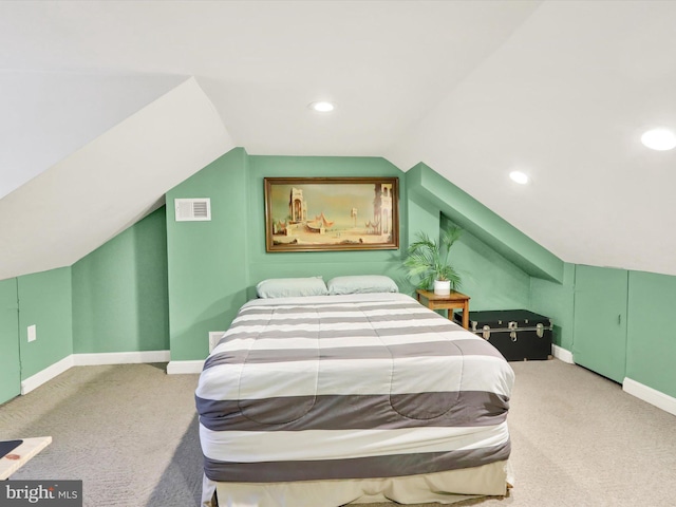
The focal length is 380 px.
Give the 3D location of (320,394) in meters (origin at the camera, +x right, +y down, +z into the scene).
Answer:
(-0.08, 0.67, 1.82)

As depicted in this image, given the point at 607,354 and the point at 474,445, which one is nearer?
the point at 474,445

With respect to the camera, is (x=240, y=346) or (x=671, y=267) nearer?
(x=240, y=346)

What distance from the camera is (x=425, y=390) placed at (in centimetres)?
187

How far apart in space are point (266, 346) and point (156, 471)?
942 millimetres

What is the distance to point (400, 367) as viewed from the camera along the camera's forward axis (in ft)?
6.16

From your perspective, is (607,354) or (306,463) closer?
(306,463)

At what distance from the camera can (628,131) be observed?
1792mm

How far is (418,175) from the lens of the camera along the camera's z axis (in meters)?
3.76

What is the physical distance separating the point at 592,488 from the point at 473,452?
0.68 meters

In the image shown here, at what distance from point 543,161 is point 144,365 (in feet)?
12.9

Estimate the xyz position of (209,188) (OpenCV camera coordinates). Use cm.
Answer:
(-123, -62, 368)

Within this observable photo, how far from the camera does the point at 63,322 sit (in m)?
3.74

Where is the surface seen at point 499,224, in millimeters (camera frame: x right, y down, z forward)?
(1596, -288, 3801)

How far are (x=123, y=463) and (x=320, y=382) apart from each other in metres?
1.36

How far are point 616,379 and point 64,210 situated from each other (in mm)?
4417

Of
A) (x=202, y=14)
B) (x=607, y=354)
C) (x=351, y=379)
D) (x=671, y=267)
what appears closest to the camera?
(x=202, y=14)

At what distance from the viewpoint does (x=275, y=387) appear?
5.87 ft

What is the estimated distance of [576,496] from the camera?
1.88 metres

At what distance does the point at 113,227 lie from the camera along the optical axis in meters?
3.53

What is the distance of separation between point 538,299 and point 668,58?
3.27m

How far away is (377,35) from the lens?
173cm

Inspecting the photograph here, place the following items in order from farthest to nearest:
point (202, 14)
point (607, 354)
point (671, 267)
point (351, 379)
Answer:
1. point (607, 354)
2. point (671, 267)
3. point (351, 379)
4. point (202, 14)
